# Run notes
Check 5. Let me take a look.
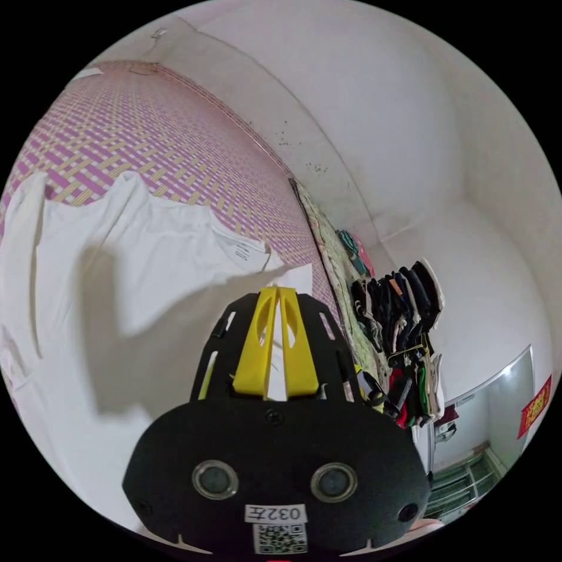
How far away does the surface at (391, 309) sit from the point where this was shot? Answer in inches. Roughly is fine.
25
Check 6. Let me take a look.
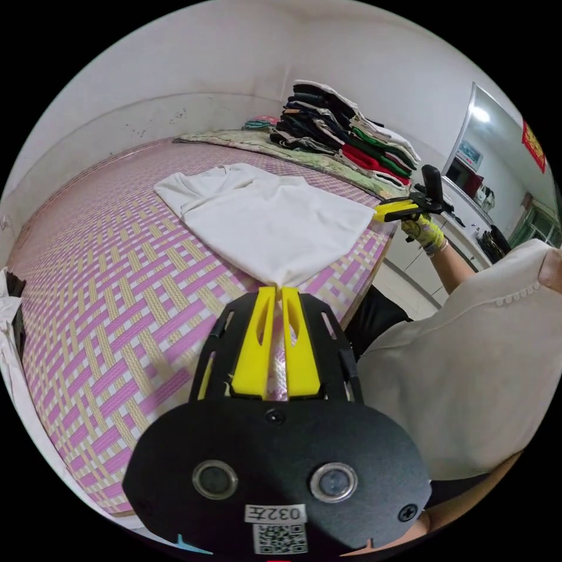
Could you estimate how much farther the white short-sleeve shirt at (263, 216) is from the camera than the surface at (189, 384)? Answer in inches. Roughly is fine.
6
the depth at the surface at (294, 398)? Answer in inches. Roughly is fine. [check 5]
2
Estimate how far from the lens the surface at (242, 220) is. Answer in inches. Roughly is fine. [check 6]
11
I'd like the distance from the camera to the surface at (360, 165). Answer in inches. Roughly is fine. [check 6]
22
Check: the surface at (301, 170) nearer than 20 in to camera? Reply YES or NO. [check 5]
NO.
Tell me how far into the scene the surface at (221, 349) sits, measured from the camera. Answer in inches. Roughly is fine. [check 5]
3
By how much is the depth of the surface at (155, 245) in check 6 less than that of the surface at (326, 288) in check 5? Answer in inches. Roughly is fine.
18
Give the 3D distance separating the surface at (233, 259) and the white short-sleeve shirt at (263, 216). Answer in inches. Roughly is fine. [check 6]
5
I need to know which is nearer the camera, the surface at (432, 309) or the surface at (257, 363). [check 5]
surface at (257, 363)
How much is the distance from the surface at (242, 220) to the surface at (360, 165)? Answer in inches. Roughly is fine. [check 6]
25
